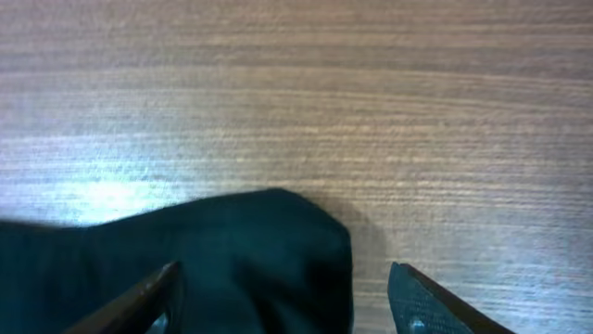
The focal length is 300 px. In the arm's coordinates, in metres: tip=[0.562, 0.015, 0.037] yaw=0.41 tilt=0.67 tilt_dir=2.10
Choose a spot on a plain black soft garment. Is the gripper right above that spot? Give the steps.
Plain black soft garment: pixel (258, 245)
Where the gripper would land: (301, 264)
Error right in the picture ≈ -0.021 m
Error up in the picture ≈ 0.008 m
Picture right, in the arm's axes = (cos(yaw), sin(yaw)) = (cos(0.41), sin(0.41)) = (0.917, 0.399)
Picture up, in the arm's axes = (-sin(yaw), cos(yaw)) = (-0.399, 0.917)
Move = error right · picture right + error up · picture up = -0.021 · (0.917, 0.399) + 0.008 · (-0.399, 0.917) = (-0.022, -0.001) m
Goal = tip + move = (0.562, 0.015) + (-0.022, -0.001) = (0.540, 0.014) m
Distance to move = √((-0.022)² + (-0.001)²) = 0.022 m
Lined up (within 0.02 m)? 0.022 ≥ 0.02, so no
